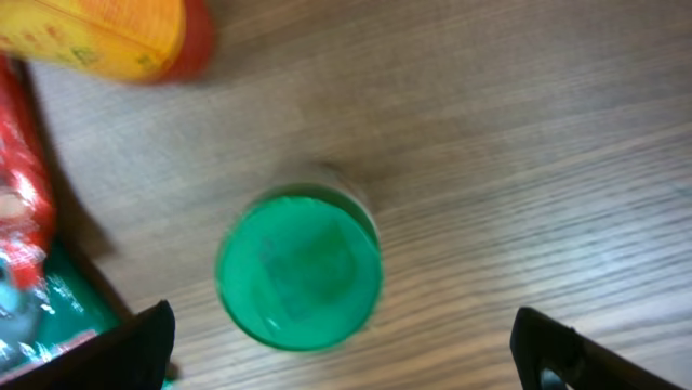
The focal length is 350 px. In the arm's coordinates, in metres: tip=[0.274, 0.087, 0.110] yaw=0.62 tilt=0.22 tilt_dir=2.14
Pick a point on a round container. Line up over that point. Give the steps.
Round container: at (298, 265)
Going straight down, the gripper lands at: (341, 275)
Offset right in the picture ~ -0.016 m
Offset up in the picture ~ 0.004 m
Picture right, in the arm's axes = (cos(yaw), sin(yaw)) = (cos(0.62), sin(0.62)) = (0.814, 0.581)
Picture up, in the arm's axes = (-sin(yaw), cos(yaw)) = (-0.581, 0.814)
Move = offset right * picture right + offset up * picture up = -0.016 * (0.814, 0.581) + 0.004 * (-0.581, 0.814) = (-0.015, -0.006) m
New position = tip + move = (0.274, 0.087) + (-0.015, -0.006) = (0.259, 0.081) m
Length of the move = sqrt((-0.015)**2 + (-0.006)**2) = 0.016 m
Already lined up (within 0.02 m)? 0.016 < 0.02, so yes
